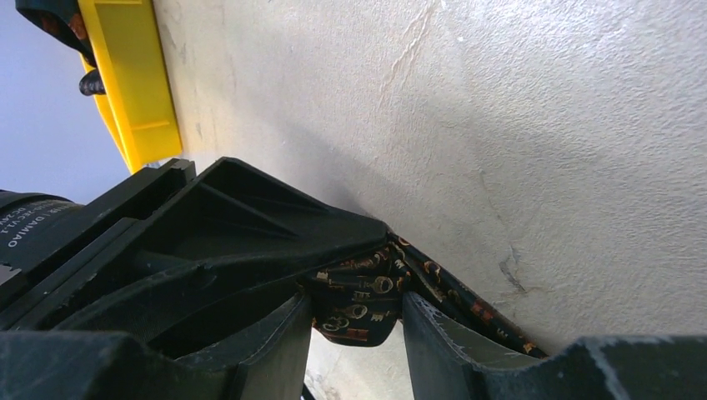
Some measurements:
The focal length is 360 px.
(1) Which of pixel (644, 136) and pixel (478, 131) is at the front, depth-wise?
Solution: Pixel (644, 136)
(2) Quick one: depth of pixel (165, 168)?
Solution: 14.9 centimeters
(3) Depth to pixel (107, 160), please.
Solution: 66.6 centimeters
